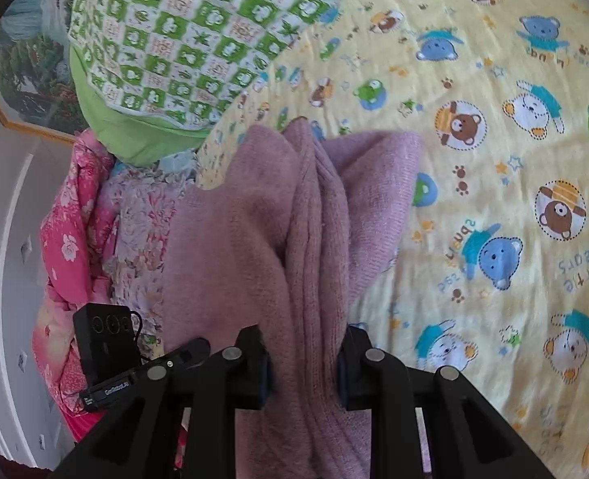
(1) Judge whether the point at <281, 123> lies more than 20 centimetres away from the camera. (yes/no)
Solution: yes
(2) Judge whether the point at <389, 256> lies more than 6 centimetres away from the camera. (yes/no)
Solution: yes
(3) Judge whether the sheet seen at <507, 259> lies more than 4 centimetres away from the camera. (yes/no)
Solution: yes
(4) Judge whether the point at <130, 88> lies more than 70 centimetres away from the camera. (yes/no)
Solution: no
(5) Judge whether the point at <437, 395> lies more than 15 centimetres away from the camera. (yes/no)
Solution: no
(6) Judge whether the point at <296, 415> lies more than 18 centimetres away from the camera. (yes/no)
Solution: no
